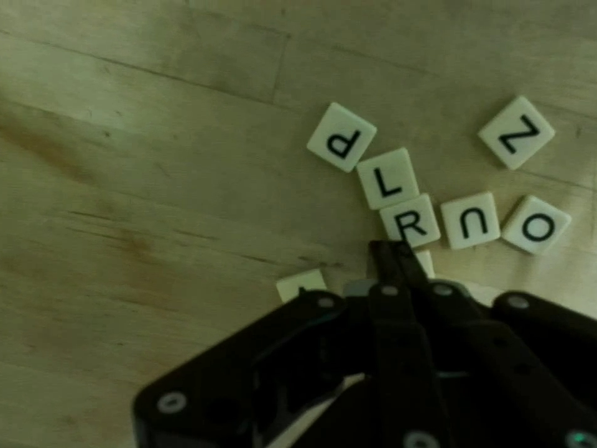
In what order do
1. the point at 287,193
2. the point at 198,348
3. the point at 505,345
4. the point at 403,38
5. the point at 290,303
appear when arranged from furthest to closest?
the point at 198,348, the point at 287,193, the point at 403,38, the point at 290,303, the point at 505,345

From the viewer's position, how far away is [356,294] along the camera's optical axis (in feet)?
0.471

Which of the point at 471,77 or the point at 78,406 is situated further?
the point at 78,406

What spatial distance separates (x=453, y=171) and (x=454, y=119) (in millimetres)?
19

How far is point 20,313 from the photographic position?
19.9 centimetres

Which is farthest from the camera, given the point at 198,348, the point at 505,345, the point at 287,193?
the point at 198,348

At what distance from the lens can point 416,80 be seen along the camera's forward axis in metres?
0.157

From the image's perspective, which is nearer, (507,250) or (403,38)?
(403,38)

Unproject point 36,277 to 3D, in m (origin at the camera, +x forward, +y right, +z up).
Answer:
(0.192, -0.109, -0.022)

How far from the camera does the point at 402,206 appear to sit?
6.61 inches

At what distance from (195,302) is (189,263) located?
0.018 meters

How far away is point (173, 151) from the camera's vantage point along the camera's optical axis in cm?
17.0

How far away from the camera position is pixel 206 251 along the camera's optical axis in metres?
0.183

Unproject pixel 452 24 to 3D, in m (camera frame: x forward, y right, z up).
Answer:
(0.150, 0.051, 0.066)

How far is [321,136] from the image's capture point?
0.529ft

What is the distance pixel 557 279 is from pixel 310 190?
0.103 metres

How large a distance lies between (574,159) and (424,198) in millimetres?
55

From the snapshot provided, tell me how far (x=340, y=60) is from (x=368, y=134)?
27mm

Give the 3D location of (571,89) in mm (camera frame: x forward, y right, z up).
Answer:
(154, 93, 46)

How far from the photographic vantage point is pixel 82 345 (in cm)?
20.3

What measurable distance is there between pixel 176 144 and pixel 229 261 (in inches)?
1.96

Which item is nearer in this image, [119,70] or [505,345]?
[505,345]

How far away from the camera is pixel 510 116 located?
154 mm
